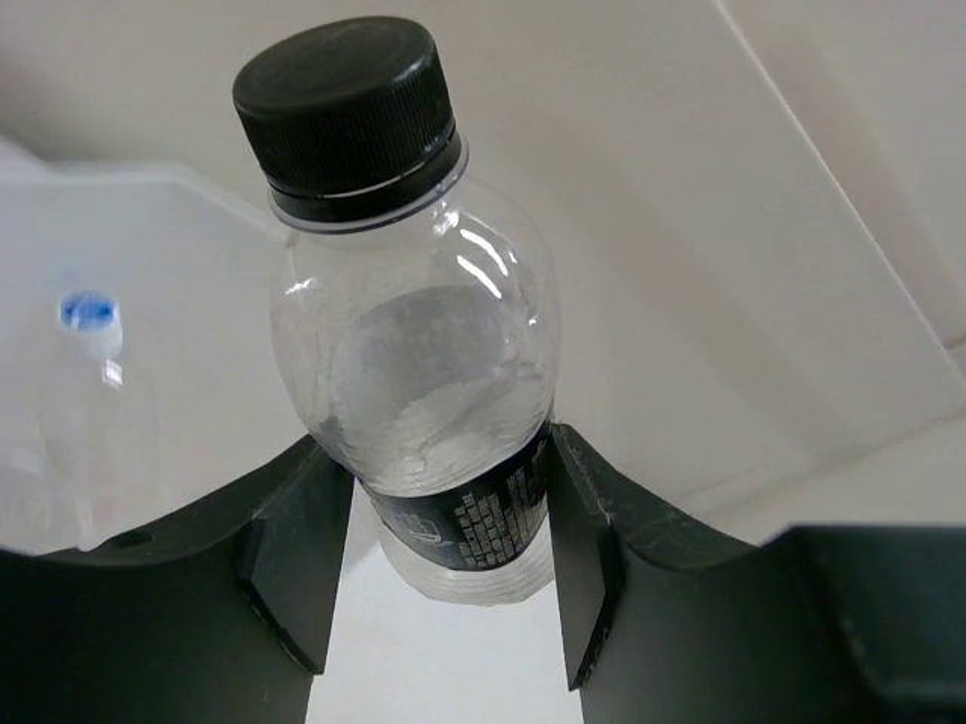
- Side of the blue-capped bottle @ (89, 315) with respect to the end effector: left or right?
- Going by the photo, left.
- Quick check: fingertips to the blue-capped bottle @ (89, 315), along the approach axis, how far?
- 13.5 cm from the fingertips.
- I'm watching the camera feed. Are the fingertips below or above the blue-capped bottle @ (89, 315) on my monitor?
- The fingertips appear below the blue-capped bottle @ (89, 315) in the image.
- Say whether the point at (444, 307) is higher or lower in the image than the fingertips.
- In the image, the point at (444, 307) appears higher than the fingertips.
